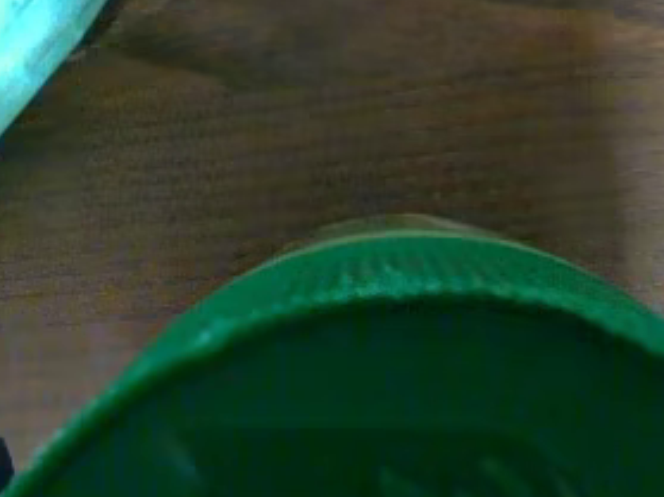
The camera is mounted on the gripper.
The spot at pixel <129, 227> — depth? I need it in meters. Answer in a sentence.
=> From the viewpoint of this photo, the spot at pixel <129, 227> is 0.130 m away.
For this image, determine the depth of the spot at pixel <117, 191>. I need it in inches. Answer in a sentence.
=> In camera coordinates, the spot at pixel <117, 191> has a depth of 5.1 in.
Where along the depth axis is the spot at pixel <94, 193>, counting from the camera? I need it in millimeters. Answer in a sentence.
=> Measured from the camera, the spot at pixel <94, 193> is 130 mm away.
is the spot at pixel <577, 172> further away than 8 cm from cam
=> yes
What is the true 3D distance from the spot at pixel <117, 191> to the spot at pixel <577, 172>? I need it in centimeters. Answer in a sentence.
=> The real-world distance between the spot at pixel <117, 191> and the spot at pixel <577, 172> is approximately 7.6 cm.
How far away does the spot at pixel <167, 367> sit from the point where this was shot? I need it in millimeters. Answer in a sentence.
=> From where the picture was taken, the spot at pixel <167, 367> is about 58 mm away.
